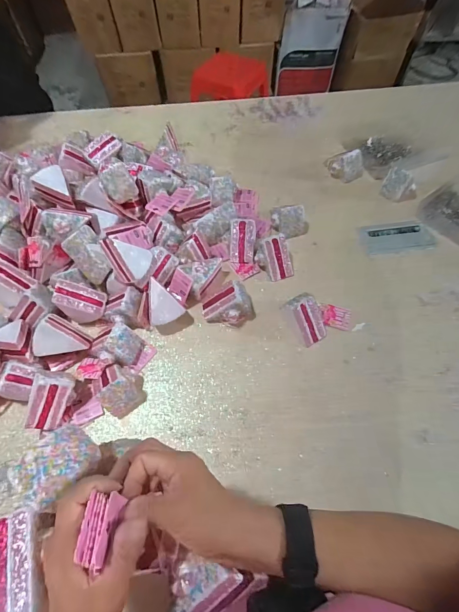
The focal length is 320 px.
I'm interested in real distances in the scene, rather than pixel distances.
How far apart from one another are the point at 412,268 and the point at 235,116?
2.443ft

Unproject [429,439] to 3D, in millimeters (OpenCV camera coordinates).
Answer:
(369, 246, 591)

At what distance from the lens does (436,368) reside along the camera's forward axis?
2.212 feet

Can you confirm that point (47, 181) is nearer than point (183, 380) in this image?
No

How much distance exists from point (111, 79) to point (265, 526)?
2.875 m

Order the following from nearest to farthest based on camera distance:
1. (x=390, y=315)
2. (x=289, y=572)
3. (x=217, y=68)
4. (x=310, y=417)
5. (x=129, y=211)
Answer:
(x=289, y=572), (x=310, y=417), (x=390, y=315), (x=129, y=211), (x=217, y=68)

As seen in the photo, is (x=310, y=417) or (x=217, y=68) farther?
(x=217, y=68)

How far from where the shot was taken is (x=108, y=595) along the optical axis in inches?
8.82

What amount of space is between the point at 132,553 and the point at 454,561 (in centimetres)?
26.0

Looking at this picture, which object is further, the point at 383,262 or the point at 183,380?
the point at 383,262

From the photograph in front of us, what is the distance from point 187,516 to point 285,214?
62.4 cm

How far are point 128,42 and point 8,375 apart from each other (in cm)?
258.2

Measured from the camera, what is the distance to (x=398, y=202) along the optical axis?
847 millimetres

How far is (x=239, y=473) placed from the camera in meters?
0.512

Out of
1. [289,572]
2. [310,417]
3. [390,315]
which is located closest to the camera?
[289,572]

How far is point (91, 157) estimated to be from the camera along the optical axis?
803 millimetres

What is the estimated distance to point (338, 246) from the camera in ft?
2.530

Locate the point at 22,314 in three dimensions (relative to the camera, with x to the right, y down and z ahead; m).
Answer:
(-0.387, 0.016, 0.600)

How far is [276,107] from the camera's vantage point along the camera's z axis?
1101 mm

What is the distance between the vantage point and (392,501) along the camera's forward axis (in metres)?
0.518

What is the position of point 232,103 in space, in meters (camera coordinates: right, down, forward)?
(0.011, -0.704, 1.112)

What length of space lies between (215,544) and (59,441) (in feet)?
0.575

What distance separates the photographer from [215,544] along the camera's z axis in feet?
0.826
